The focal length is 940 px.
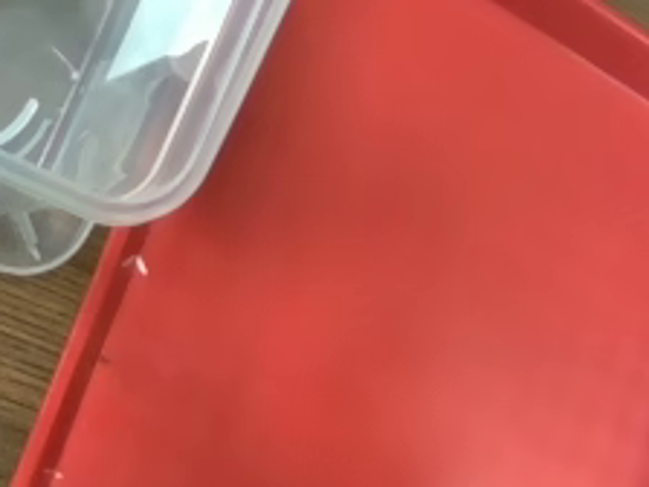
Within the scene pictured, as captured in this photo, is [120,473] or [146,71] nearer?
[146,71]

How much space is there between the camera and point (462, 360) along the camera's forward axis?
0.352m

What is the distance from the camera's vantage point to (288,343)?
0.315 meters

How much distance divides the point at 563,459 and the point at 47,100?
0.762 ft

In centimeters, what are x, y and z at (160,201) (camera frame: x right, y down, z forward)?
(-3.2, -0.8, 18.3)

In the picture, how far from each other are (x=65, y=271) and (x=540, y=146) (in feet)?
0.618

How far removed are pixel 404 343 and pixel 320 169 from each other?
2.66 inches

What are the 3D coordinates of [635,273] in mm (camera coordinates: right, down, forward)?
(115, 13, 398)

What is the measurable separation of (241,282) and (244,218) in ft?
0.068

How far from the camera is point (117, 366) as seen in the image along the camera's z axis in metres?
0.282

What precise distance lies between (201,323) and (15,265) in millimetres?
64

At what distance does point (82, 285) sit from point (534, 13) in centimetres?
19.8

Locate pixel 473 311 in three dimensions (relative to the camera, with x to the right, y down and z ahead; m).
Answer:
(0.051, 0.025, 0.356)

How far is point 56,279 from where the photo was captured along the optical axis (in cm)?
27.5

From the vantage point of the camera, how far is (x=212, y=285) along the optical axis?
0.302 metres

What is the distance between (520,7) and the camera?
370 mm

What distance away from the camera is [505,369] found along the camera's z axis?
362 millimetres

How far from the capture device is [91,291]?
0.270 metres

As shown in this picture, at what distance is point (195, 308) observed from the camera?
0.978ft
